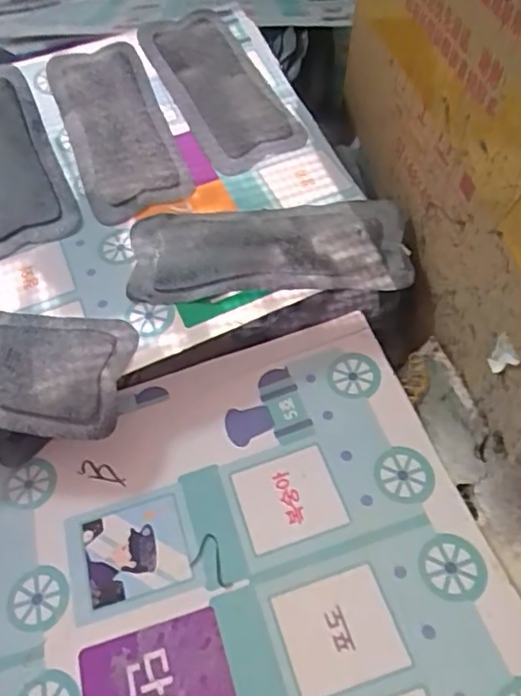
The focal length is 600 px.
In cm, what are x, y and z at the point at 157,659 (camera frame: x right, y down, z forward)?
(-6.3, 18.8, 37.8)

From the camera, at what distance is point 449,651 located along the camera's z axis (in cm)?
37.5

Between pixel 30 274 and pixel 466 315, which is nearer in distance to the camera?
pixel 466 315

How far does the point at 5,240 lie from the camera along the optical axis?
512mm

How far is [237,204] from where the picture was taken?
1.774ft

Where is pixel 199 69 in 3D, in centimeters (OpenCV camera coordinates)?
(-6.3, -28.8, 60.2)

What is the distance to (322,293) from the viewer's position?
493mm

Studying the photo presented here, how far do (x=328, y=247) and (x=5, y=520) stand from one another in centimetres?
32.1

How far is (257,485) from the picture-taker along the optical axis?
443mm

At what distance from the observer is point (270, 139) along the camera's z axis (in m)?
0.57

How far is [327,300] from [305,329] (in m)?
0.03

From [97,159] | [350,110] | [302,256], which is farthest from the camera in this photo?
[350,110]

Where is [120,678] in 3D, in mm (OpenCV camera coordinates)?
(-84, 197, 373)

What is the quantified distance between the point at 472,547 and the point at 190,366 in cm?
24.7

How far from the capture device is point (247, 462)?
453 millimetres

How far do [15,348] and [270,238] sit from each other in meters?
0.22

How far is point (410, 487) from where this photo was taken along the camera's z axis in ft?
1.43

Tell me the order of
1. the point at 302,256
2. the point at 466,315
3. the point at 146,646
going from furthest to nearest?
the point at 302,256
the point at 466,315
the point at 146,646

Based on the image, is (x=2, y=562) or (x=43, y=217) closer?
(x=2, y=562)

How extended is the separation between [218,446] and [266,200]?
0.23 m

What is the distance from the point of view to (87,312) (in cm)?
48.4

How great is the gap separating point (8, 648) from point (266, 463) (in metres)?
0.20
